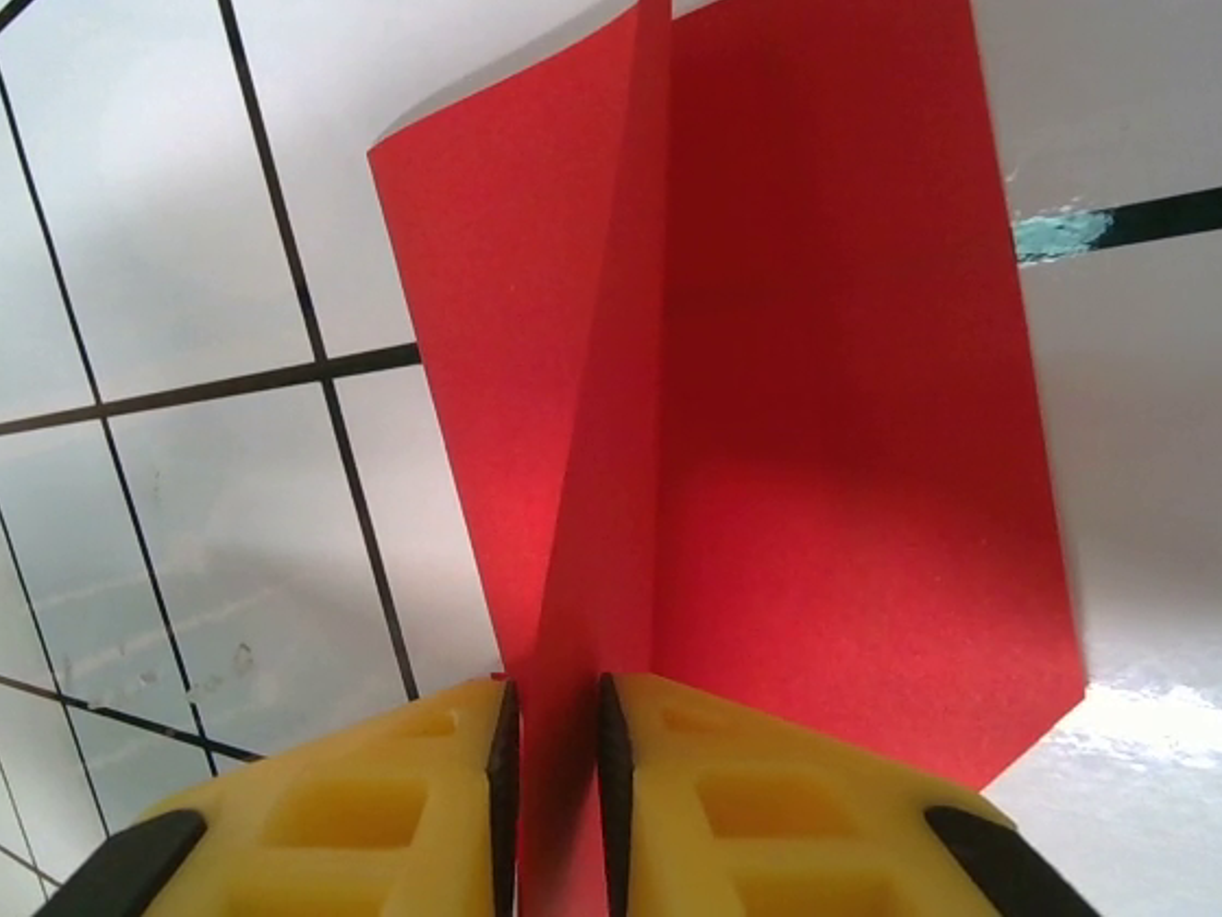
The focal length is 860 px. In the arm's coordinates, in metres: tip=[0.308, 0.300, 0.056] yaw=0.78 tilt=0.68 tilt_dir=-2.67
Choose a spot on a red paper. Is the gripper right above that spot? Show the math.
Red paper: at (747, 448)
Spot straight below the gripper: (731, 578)
Error right in the image ≈ 0.002 m
Error up in the image ≈ 0.021 m
Image right, in the arm's axes = (cos(yaw), sin(yaw)) = (cos(0.78), sin(0.78)) = (0.711, 0.703)
Image up, in the arm's axes = (-sin(yaw), cos(yaw)) = (-0.703, 0.711)
Move = error right × image right + error up × image up = 0.002 × (0.711, 0.703) + 0.021 × (-0.703, 0.711) = (-0.013, 0.016) m
Target = tip + move = (0.308, 0.300) + (-0.013, 0.016) = (0.295, 0.316) m
Distance to move = √((-0.013)² + 0.016²) = 0.021 m
Lined up (within 0.02 m)? 0.021 ≥ 0.02, so no
